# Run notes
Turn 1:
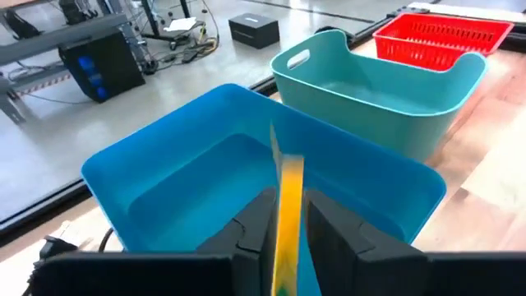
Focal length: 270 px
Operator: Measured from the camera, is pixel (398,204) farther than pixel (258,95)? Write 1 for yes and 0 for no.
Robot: 0
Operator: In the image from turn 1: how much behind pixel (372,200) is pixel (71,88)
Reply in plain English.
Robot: My estimate is 2274 mm.
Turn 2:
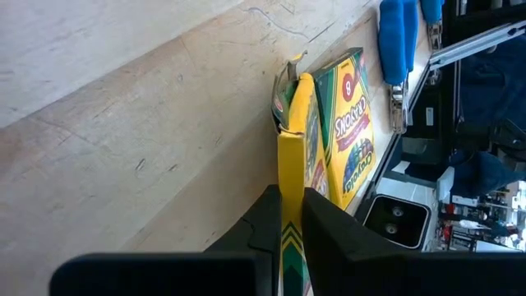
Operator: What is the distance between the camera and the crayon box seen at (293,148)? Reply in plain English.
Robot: Roughly 89 mm.
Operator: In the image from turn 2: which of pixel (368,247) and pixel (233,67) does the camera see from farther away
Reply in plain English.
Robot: Pixel (233,67), it's more distant.
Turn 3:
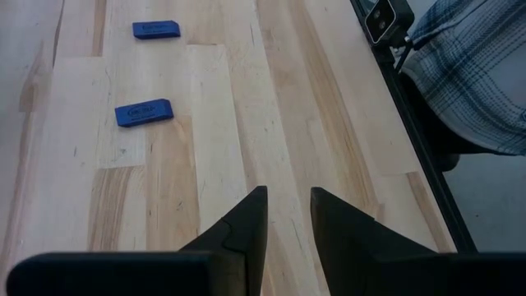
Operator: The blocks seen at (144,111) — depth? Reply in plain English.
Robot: Approximately 249 mm.
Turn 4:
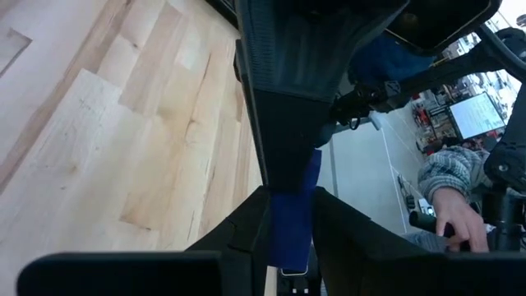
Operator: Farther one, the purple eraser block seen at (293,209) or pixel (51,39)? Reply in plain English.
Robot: Looks like pixel (51,39).
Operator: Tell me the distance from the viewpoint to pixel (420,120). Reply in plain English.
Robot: Pixel (420,120) sits about 4076 mm away.
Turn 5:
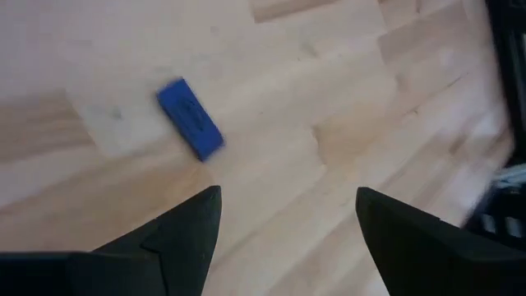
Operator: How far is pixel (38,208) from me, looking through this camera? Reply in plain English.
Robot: About 126 mm from the camera.
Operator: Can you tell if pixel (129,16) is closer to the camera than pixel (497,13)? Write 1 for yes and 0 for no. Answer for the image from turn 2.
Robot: 1
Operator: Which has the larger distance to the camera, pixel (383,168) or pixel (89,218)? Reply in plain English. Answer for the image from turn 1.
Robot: Looks like pixel (89,218).
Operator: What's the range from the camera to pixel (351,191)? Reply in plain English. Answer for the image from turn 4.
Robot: 2249 mm.
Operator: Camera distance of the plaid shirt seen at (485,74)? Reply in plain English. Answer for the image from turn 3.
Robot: It's 282 mm away.
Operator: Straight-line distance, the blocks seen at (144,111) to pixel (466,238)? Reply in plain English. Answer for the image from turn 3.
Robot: Close to 329 mm.
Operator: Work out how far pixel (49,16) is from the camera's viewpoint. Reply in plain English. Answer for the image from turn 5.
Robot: It's 128 mm away.
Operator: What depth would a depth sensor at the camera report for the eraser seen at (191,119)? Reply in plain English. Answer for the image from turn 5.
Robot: I'd estimate 159 mm.
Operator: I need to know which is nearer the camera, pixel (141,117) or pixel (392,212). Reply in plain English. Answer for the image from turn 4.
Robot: Pixel (141,117) is in front.
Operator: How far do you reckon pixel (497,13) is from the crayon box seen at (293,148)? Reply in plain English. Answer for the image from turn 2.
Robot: Best guess: 551 mm.
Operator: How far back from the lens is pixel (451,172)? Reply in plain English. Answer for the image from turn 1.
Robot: Looks like 264 mm.
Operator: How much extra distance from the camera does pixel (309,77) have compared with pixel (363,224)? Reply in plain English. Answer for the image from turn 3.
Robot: Something like 233 mm.
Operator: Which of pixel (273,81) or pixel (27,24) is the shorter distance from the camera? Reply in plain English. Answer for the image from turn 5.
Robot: Pixel (27,24), by the look of it.
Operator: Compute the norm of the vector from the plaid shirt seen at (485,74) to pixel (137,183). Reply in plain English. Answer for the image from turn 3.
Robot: That's roughly 367 mm.
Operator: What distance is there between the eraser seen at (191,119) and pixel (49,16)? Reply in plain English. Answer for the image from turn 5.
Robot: About 83 mm, straight-line.
